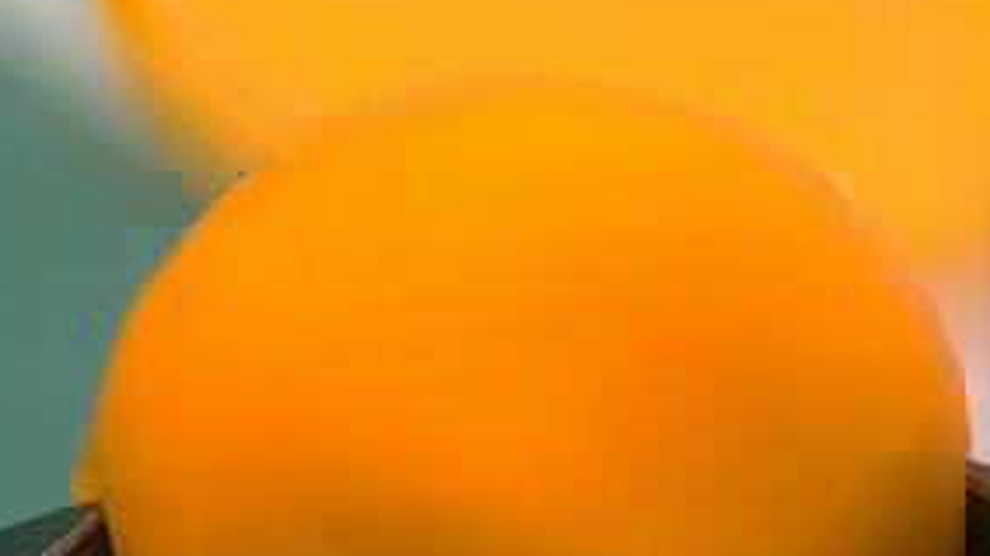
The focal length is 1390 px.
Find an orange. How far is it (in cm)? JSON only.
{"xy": [526, 459], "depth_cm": 8.1}
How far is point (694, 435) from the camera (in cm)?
8.2
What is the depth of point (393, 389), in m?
0.083
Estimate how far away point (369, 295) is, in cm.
8.6
